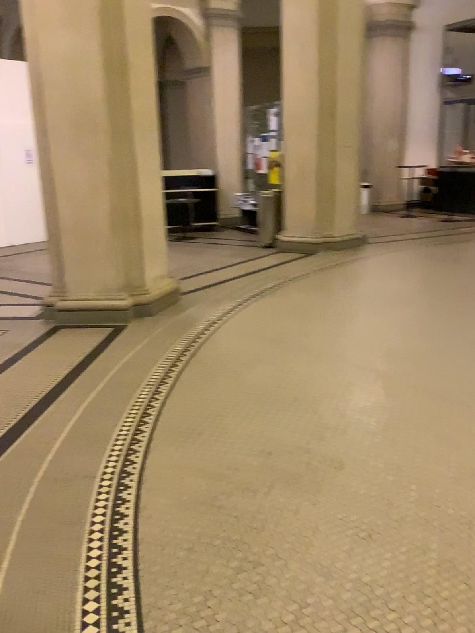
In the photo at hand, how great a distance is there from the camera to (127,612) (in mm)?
2175

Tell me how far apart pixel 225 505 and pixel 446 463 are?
3.79ft

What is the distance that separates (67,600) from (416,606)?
4.03ft

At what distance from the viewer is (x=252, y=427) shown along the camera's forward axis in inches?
144

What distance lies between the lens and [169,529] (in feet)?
8.76

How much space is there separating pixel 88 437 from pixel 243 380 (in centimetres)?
122

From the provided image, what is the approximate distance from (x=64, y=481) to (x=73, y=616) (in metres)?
0.99

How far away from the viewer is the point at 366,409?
3.85m

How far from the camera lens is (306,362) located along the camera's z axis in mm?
4737

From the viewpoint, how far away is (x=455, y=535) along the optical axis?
2567mm

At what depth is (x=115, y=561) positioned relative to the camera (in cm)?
244

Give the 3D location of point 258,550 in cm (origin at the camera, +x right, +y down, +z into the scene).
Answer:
(8, 93, 251)

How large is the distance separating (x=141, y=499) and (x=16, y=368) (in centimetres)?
220

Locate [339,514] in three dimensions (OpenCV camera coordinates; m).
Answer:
(0.44, 0.87, 2.74)

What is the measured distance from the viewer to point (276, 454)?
3.32 m

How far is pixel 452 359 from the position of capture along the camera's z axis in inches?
185

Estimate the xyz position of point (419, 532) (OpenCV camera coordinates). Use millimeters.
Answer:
(757, 897, 2594)
